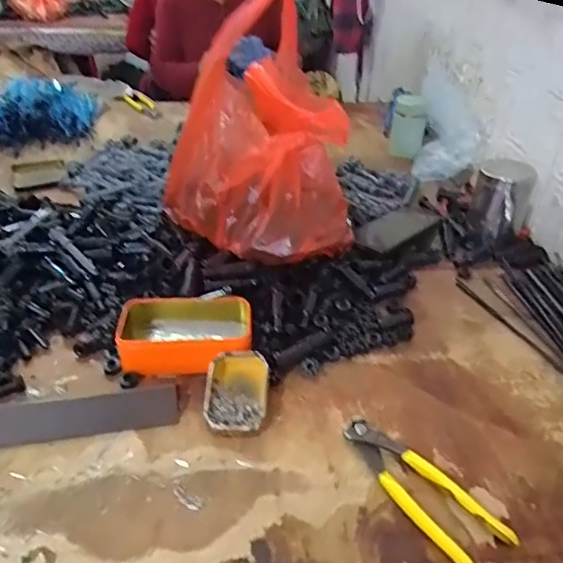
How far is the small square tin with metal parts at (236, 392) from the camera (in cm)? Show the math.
Opposite edges: (237, 351), (237, 433)
Actual size ≈ 8.5 cm
Size in the image = 433 − 351 = 82 px
Focal length ≈ 510 px
Depth = focal length × actual size / size in the image = 510 × 8.5 / 82 = 52.9 cm
